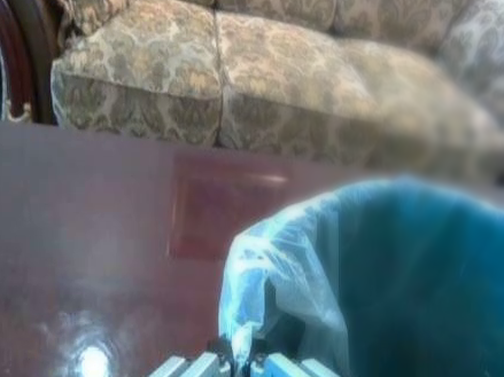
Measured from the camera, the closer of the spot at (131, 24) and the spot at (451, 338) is the spot at (451, 338).
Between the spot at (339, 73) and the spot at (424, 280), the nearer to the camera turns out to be the spot at (424, 280).
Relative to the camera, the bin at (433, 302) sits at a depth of 0.31m.
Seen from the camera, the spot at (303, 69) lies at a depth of 1.33m.
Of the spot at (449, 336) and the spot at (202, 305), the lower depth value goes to the spot at (449, 336).
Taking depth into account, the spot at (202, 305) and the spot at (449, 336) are 0.34m apart.
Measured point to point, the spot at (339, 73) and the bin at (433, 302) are 1.16m apart.
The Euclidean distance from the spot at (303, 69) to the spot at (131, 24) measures 0.60m.
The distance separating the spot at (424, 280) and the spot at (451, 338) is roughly 0.04m.
